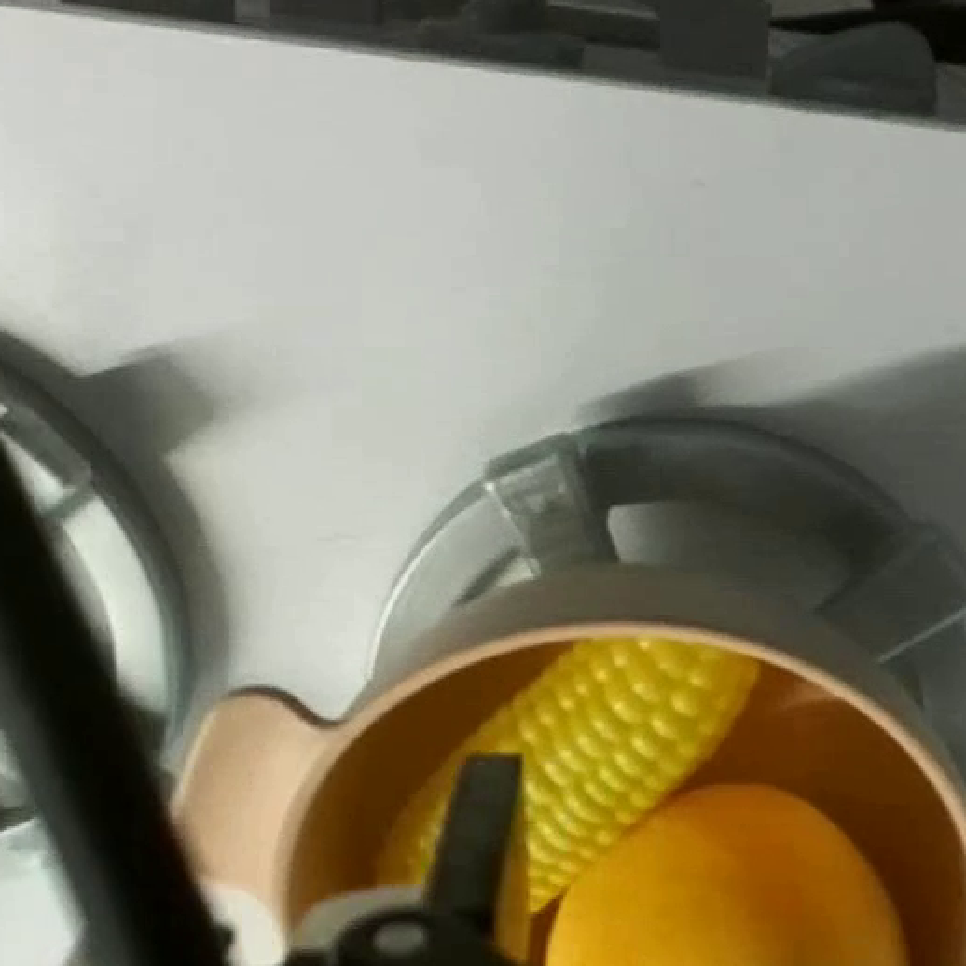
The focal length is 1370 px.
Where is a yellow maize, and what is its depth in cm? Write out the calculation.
Pixel: (642, 735)
Opposite edges: (507, 704), (624, 833)
Span in the image = √((624 - 507)² + (833 - 704)²) = 174 px
True span ≈ 3.0 cm
Distance from the camera = focal length · true span / span in the image = 1370 · 3.0 / 174 = 23.6 cm
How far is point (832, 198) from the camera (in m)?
0.245
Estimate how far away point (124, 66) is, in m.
0.243
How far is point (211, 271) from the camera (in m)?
0.258
